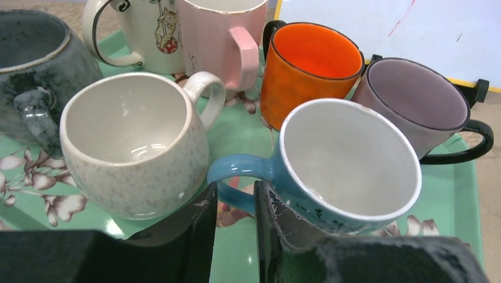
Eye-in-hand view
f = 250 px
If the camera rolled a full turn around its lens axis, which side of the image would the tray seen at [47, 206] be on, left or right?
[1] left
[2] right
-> 1
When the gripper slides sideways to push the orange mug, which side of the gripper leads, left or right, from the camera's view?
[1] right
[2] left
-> 1
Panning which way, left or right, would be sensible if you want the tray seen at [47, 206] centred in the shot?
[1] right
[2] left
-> 2
